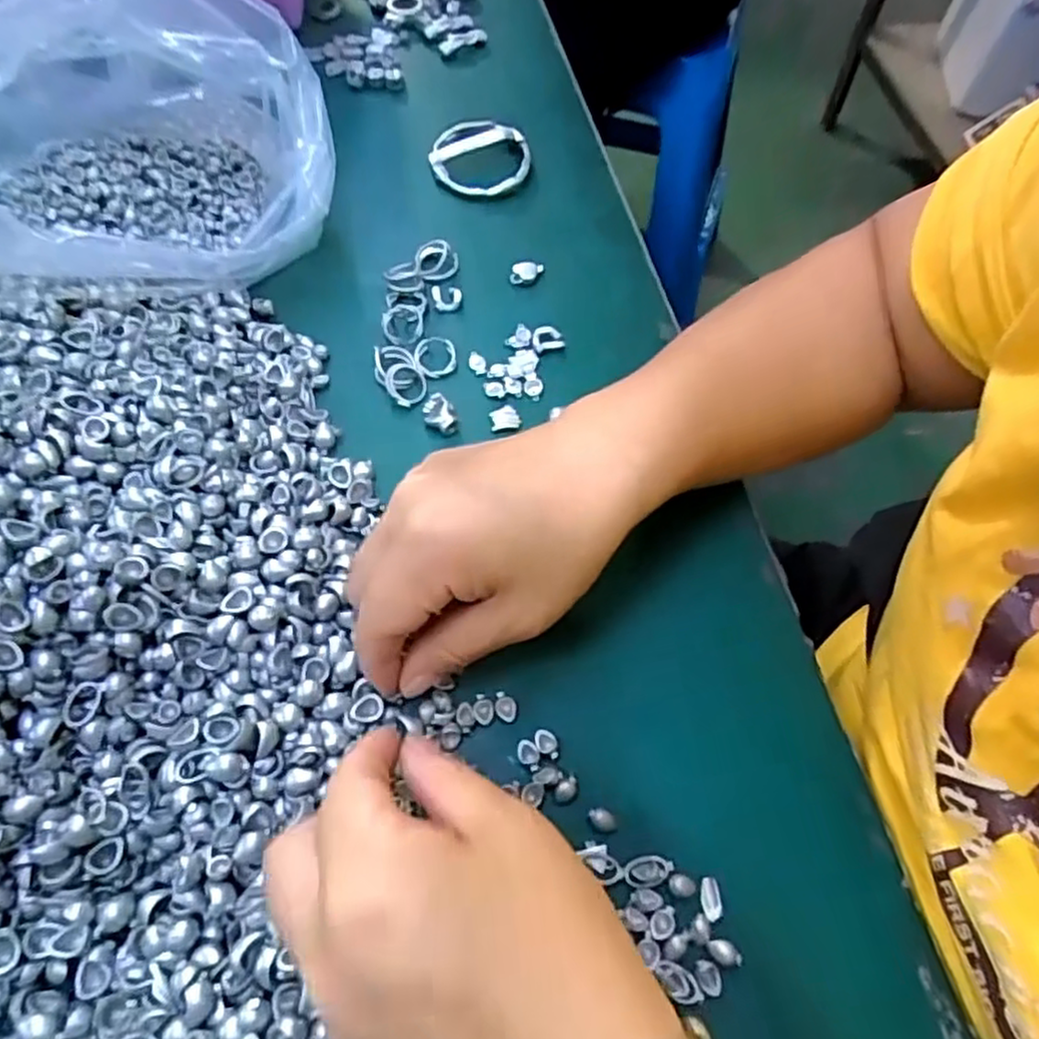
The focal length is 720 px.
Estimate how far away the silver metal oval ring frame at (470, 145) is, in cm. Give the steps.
Edge pixels: (428, 160), (531, 160)
Real size ≈ 6.2 cm
Apparent size = 531 − 428 = 103 px
Depth = focal length × real size / apparent size = 720 × 6.2 / 103 = 43.3 cm
